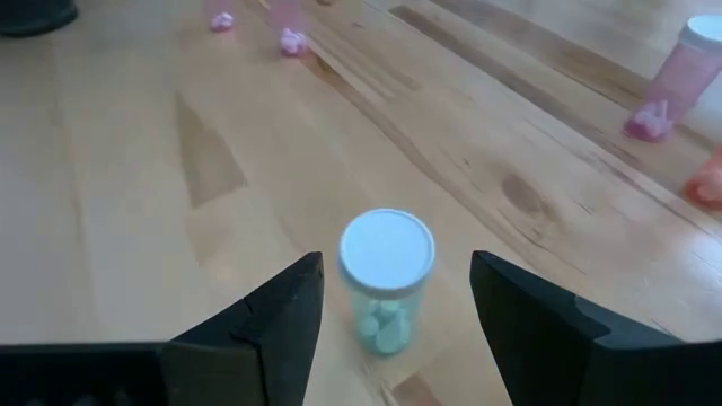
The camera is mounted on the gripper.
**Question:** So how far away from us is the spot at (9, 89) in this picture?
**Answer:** 10.5 in.

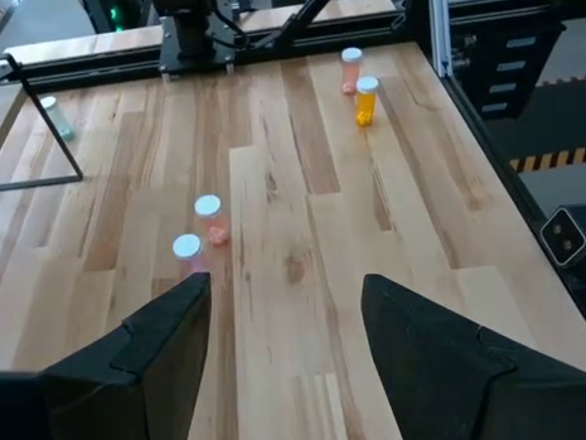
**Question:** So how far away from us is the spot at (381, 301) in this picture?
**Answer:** 3.7 in.

